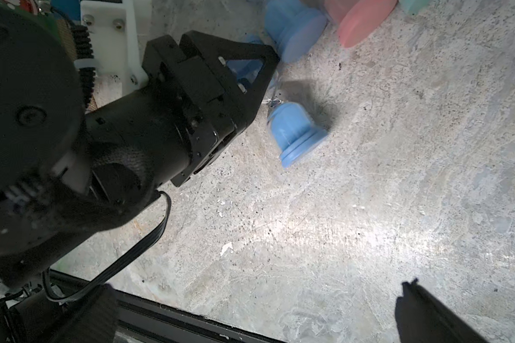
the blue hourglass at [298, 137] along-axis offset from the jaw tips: 14.1cm.
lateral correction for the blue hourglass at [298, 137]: Right.
